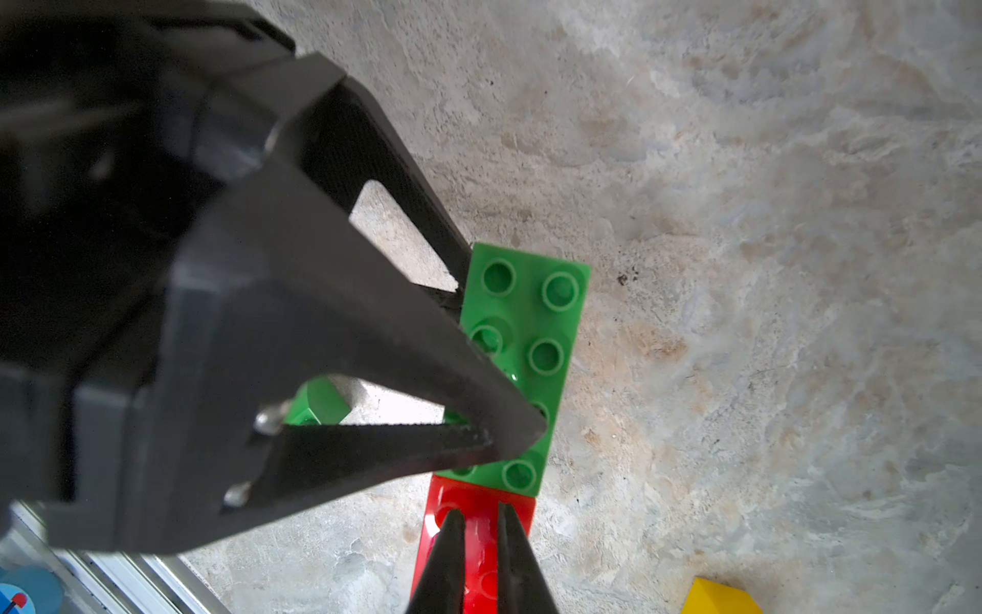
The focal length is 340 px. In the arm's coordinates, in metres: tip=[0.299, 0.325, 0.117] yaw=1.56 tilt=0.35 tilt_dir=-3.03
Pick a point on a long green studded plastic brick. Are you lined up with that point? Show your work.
Long green studded plastic brick: pixel (527, 290)
Going straight down, the gripper lands at: (479, 500)
Offset right in the picture ~ 0.013 m
Offset up in the picture ~ 0.059 m
Picture right, in the arm's axes = (cos(yaw), sin(yaw)) = (cos(1.56), sin(1.56)) = (0.011, 1.000)
Picture up, in the arm's axes = (-sin(yaw), cos(yaw)) = (-1.000, 0.011)
Move = offset right * picture right + offset up * picture up = 0.013 * (0.011, 1.000) + 0.059 * (-1.000, 0.011) = (-0.059, 0.014) m
Target = tip + move = (0.299, 0.325) + (-0.059, 0.014) = (0.240, 0.339) m
Distance to move = sqrt((-0.059)**2 + 0.014**2) = 0.061 m
Lined up (within 0.02 m)? 0.061 >= 0.02, so no
